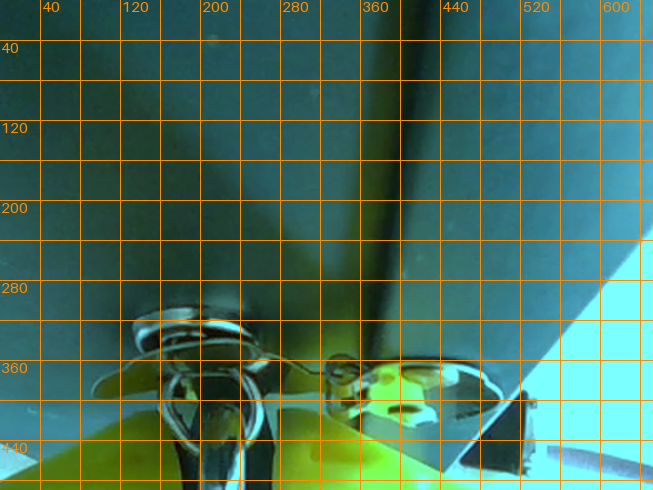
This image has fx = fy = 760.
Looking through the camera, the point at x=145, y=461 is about 7.7 centimeters away.
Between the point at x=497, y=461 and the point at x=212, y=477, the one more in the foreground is the point at x=212, y=477.
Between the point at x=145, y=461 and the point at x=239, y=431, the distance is 1.2 centimeters.
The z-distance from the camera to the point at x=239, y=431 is 7.3 centimeters.
